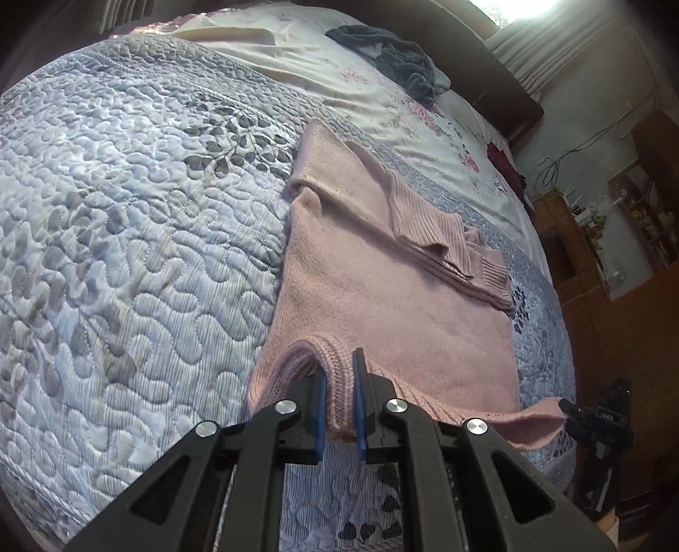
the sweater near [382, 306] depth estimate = 11 in
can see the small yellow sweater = N
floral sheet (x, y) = [382, 98]
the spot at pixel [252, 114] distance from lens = 12 in
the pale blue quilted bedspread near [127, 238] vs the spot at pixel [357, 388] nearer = the spot at pixel [357, 388]
